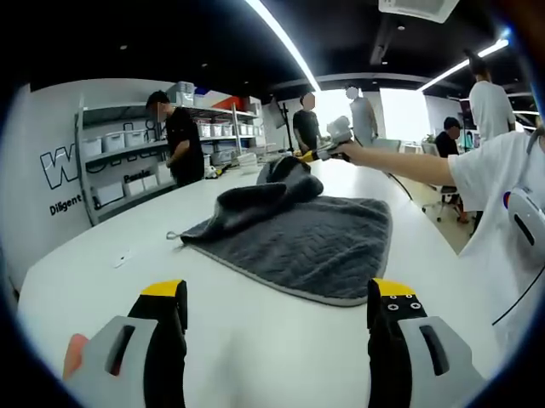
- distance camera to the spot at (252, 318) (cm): 15.2
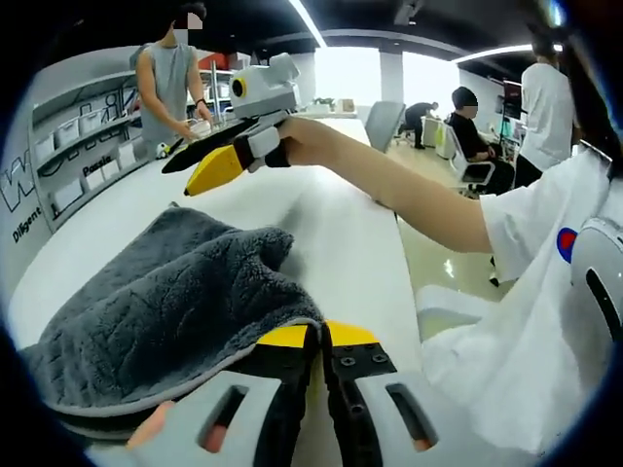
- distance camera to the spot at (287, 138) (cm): 24.2
